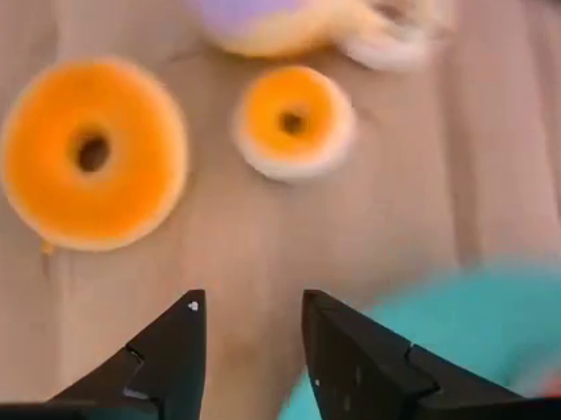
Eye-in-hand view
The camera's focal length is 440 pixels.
What's the camera depth reading for the orange donut at (x=93, y=145)? No need to be exact. Don't use digits.
One hundred eighty-one millimetres

I'm curious how wide the orange donut at (x=93, y=145) is. No need to be exact. Don't use digits.
Seventy-five millimetres

